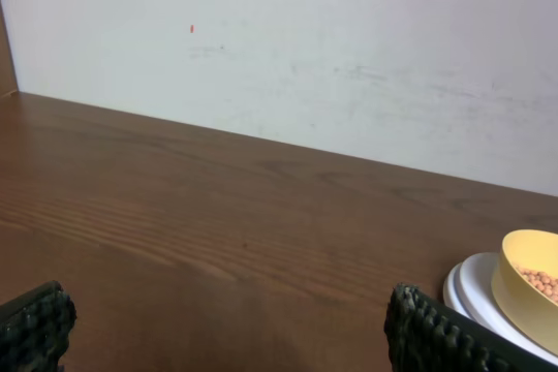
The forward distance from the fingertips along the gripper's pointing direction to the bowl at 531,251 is 18 cm.
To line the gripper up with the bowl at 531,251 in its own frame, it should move 28 cm to the right and 12 cm down.
